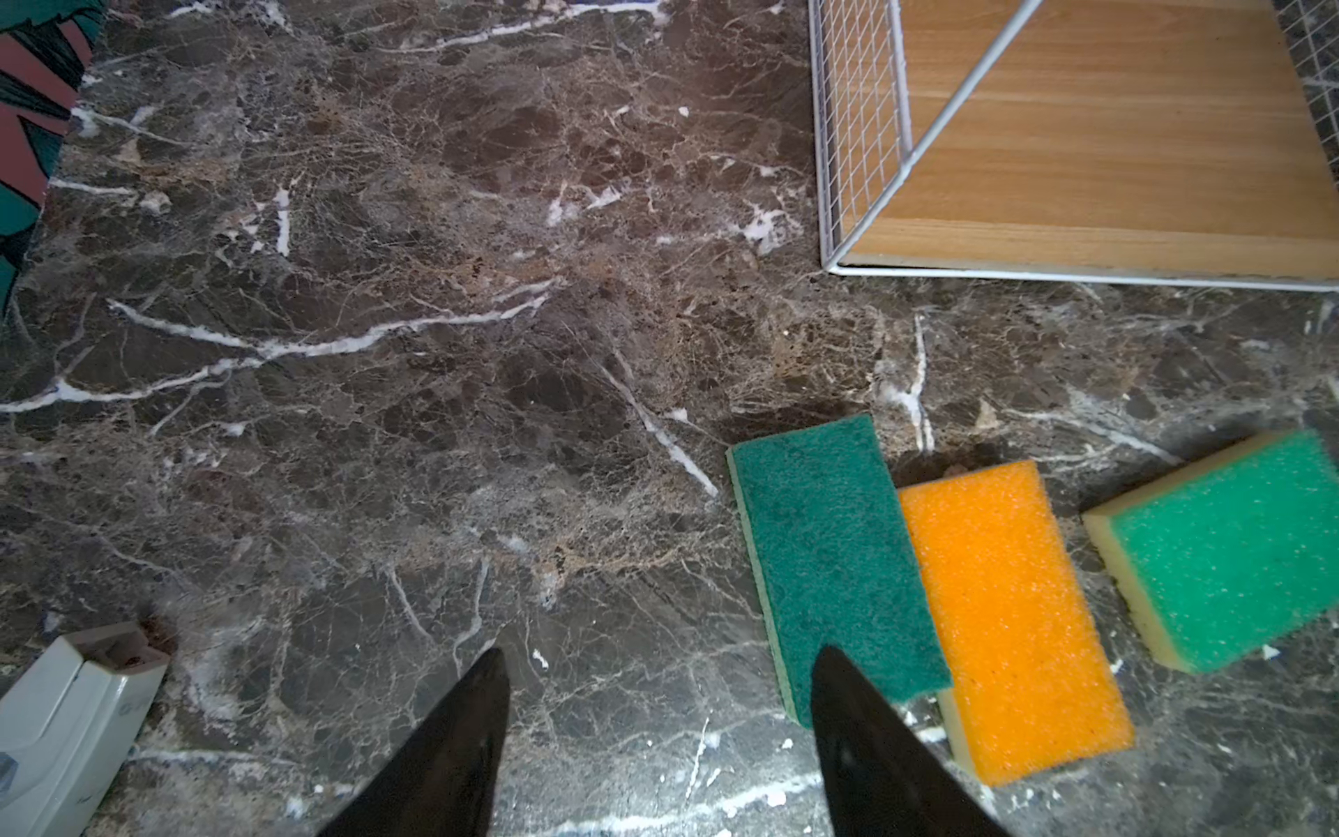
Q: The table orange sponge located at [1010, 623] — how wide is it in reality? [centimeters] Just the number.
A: 7.0
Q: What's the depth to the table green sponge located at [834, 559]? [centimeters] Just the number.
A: 21.1
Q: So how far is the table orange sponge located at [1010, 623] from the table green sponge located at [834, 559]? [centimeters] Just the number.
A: 8.1
